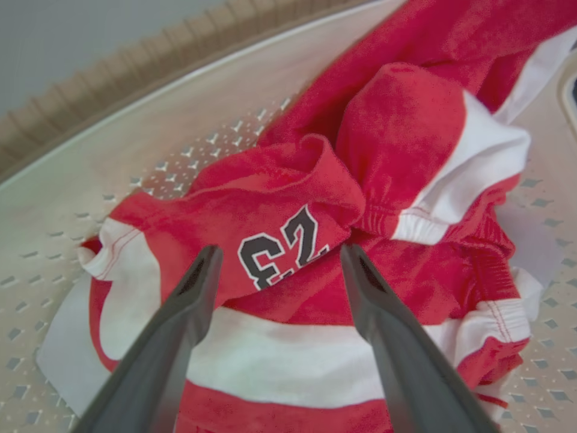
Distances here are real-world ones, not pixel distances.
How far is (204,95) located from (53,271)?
4.43 inches

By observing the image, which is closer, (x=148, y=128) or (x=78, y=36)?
(x=148, y=128)

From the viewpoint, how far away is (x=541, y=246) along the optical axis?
0.154 meters

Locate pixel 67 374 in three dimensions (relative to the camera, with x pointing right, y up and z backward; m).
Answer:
(-0.113, -0.081, -0.139)

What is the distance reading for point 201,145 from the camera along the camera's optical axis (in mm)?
136

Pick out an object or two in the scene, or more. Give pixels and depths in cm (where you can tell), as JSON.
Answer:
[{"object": "clothing", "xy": [401, 133]}, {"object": "perforated basket", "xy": [70, 180], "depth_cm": 10.8}]

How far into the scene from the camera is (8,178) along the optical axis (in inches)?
3.50

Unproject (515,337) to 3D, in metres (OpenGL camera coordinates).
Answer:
(0.111, -0.059, -0.142)

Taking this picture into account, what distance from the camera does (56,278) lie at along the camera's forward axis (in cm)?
14.0

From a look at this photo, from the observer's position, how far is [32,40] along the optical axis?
222 millimetres

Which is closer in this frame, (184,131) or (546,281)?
(184,131)

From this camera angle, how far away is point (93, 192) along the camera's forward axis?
0.395 feet

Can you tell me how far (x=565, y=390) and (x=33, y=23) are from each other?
1.425 ft

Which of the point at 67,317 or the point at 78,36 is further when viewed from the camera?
the point at 78,36

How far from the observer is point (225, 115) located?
12.9 centimetres

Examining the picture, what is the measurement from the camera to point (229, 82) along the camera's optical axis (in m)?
0.116

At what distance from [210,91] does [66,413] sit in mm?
171

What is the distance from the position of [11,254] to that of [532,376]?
0.859 feet
